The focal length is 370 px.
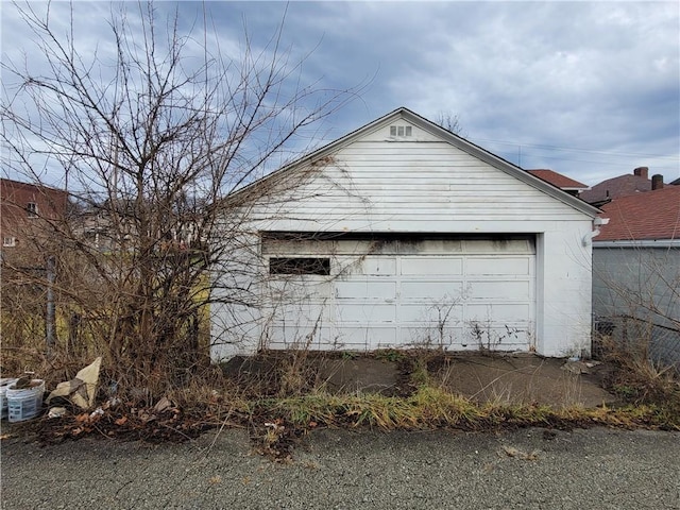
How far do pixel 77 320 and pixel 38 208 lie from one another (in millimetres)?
1354

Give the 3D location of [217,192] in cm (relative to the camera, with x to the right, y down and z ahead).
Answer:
(-145, -73, 441)

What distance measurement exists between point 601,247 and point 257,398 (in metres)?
8.47

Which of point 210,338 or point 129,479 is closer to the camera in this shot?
point 129,479

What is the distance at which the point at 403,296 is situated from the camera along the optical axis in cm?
716

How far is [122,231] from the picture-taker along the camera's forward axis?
4.25m

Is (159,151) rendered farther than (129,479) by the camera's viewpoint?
Yes

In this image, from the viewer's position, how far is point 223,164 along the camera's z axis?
4402 mm

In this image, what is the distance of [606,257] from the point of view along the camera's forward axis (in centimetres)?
849

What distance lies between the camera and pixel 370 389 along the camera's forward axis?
503cm

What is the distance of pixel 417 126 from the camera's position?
7078mm

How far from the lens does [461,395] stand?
4.48m

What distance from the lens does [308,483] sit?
2.92m

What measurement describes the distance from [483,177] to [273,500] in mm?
6221

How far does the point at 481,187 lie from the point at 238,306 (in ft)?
15.9

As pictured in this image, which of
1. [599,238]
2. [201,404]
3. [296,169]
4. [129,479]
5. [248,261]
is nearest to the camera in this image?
[129,479]

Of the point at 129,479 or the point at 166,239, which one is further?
the point at 166,239

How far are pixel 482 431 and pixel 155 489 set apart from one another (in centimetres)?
295

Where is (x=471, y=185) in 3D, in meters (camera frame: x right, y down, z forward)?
(2.45, -1.30, 6.99)

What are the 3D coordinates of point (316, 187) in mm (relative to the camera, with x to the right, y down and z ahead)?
(-436, -1232, 6844)

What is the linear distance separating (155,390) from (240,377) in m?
1.05

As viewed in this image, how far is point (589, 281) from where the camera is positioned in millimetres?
6922

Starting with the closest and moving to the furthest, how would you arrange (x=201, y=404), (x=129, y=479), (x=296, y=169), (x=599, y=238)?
(x=129, y=479), (x=201, y=404), (x=296, y=169), (x=599, y=238)
